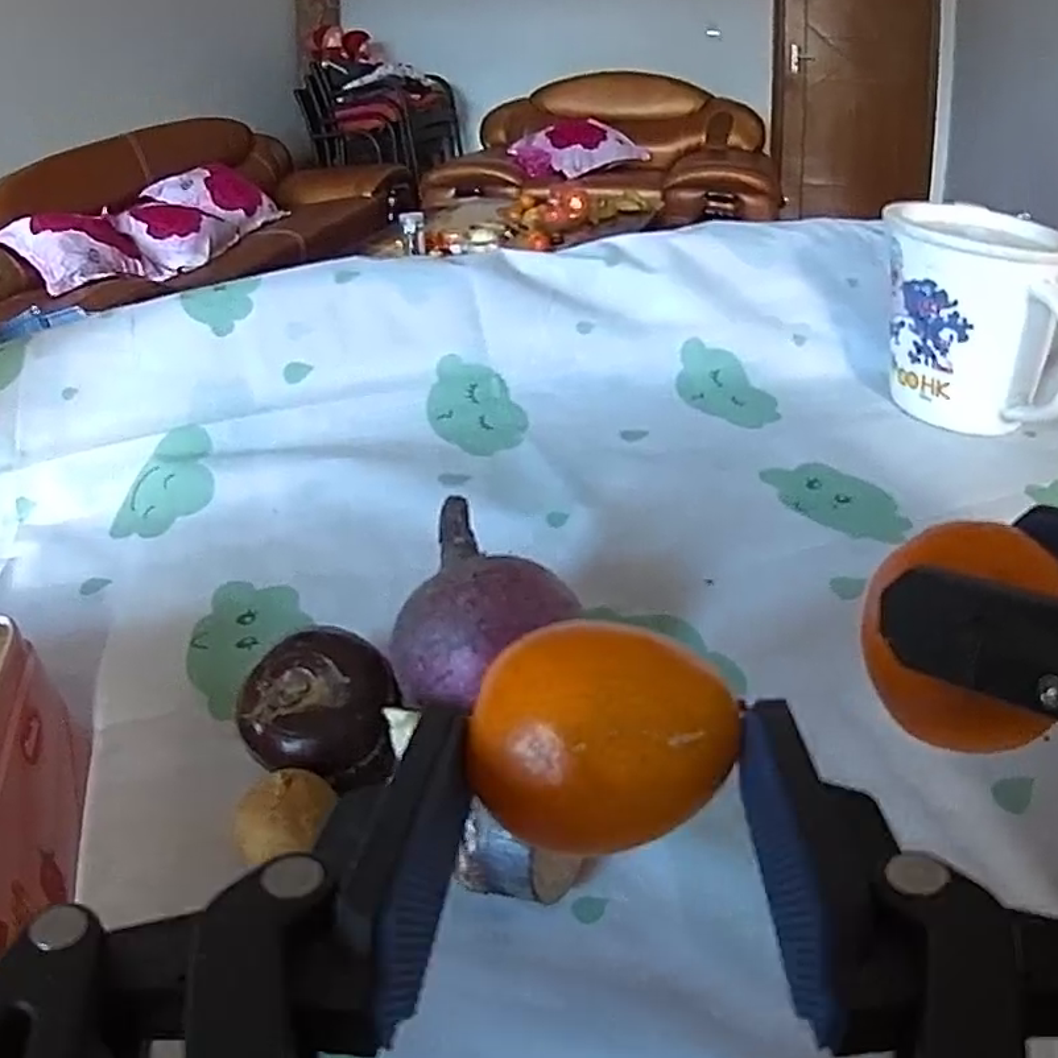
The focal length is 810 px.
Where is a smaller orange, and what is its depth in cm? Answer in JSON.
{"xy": [602, 732], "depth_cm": 10.5}
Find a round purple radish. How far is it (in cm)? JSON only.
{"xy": [478, 602], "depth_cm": 18.7}
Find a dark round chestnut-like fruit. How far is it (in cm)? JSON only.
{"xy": [315, 697], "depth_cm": 18.7}
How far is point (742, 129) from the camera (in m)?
3.457
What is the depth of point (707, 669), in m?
0.120
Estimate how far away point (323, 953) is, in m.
0.069
